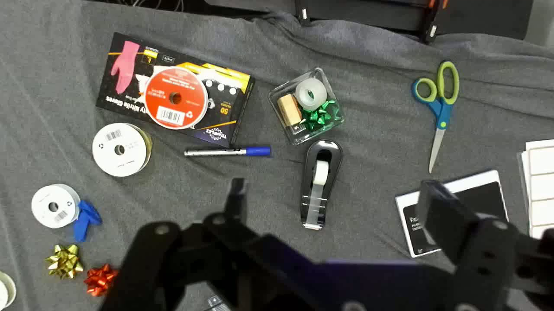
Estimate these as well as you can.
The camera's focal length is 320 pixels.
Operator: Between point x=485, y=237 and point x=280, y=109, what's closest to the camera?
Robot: Point x=485, y=237
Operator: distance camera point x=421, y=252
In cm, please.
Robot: 62.0 cm
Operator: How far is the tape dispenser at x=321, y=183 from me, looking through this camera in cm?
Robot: 56.5 cm
